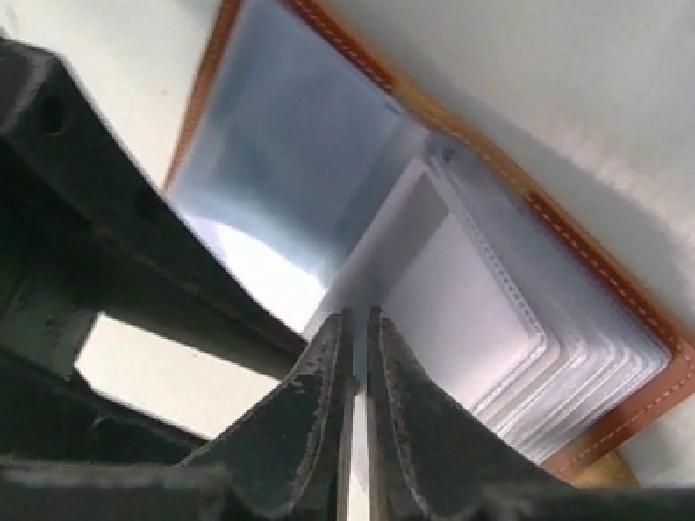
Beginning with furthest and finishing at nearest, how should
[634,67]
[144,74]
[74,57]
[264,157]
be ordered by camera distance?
1. [74,57]
2. [144,74]
3. [264,157]
4. [634,67]

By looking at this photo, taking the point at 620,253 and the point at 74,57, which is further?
the point at 74,57

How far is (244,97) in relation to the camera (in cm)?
20.6

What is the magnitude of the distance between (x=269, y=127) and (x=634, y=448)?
0.126 meters

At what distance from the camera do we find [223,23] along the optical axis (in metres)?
0.219

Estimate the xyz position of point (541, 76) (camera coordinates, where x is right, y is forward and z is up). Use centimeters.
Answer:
(4.3, 16.7, 4.1)

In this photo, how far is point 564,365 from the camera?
0.162m

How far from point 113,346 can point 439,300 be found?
0.227 meters

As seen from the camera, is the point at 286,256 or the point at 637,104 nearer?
the point at 637,104

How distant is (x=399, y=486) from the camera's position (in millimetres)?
71

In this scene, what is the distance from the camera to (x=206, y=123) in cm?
22.0

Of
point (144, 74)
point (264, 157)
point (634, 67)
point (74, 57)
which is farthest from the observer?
point (74, 57)

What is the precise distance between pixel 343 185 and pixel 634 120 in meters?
0.076

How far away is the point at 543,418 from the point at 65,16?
0.733 feet

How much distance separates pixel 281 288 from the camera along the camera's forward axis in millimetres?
237

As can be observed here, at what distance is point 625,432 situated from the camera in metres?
0.183

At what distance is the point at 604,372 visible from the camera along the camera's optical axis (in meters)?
0.164

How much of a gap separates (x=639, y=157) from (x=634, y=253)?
2.3cm

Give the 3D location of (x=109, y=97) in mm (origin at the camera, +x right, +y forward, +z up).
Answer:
(-89, 283, 61)

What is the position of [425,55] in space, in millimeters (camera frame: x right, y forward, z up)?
(19, 184, 51)

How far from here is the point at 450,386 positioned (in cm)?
18.2

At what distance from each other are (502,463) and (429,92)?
0.126 m

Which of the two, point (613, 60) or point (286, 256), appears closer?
point (613, 60)
